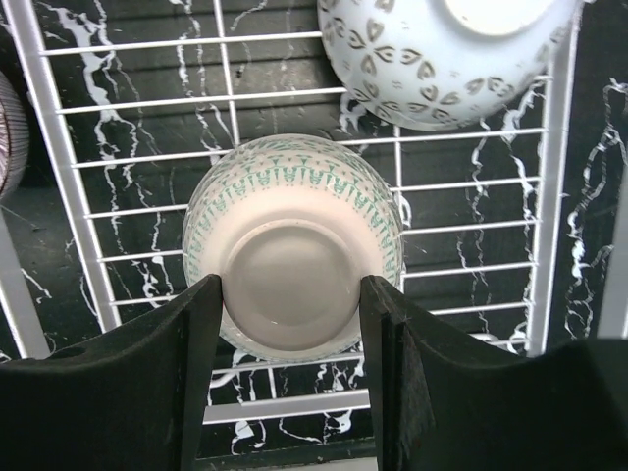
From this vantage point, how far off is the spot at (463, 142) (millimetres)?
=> 252 millimetres.
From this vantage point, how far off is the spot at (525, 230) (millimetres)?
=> 274 millimetres.
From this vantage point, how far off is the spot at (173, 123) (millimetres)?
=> 234 millimetres.
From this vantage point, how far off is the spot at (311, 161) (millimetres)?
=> 153 millimetres.
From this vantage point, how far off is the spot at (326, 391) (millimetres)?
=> 302 millimetres.
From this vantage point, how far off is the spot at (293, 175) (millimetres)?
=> 147 millimetres.
